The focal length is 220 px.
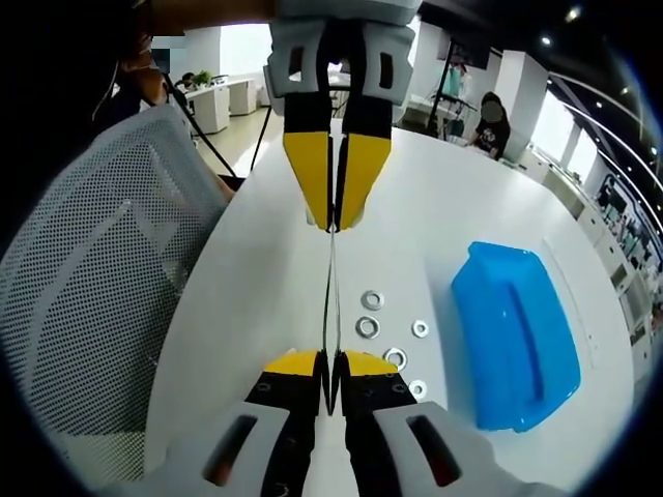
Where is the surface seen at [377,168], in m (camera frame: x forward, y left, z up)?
(0.093, -0.020, 0.039)

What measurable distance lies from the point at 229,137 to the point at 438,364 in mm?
3123

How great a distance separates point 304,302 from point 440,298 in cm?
12.8

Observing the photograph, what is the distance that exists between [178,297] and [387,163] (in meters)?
0.39

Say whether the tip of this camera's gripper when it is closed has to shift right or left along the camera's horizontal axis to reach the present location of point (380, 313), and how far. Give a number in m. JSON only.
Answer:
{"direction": "right", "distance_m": 0.035}

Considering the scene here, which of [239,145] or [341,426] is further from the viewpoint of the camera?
[239,145]

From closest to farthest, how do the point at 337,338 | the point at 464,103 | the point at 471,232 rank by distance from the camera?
1. the point at 337,338
2. the point at 471,232
3. the point at 464,103

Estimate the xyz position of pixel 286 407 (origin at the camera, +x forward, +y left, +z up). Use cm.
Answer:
(5.7, 1.5, -5.0)

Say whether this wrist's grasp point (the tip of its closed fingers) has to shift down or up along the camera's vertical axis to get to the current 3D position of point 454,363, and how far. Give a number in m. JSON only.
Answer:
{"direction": "down", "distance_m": 0.031}

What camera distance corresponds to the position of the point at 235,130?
8.346 feet

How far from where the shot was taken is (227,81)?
277.4 cm

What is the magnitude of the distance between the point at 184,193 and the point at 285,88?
18.4 cm

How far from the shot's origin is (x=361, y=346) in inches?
6.05

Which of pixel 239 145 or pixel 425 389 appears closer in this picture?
pixel 425 389

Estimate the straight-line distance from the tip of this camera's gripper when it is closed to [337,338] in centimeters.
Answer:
3.1

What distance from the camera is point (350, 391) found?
0.07 meters

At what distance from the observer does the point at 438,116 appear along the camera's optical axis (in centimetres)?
169.1

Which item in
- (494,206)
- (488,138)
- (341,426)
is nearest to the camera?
(341,426)

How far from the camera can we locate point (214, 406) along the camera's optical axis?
10.7 centimetres

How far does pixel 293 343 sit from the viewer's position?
0.15m

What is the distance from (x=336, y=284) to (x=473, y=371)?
146mm

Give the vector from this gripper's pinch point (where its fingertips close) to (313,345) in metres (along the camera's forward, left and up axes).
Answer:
(0.026, 0.019, -0.006)

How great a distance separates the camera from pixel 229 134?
2459mm

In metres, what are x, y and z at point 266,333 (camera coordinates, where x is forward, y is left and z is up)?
(0.152, 0.050, -0.061)

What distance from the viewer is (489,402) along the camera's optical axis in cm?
10.5

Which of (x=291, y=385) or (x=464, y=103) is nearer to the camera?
(x=291, y=385)

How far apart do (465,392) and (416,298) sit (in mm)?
99
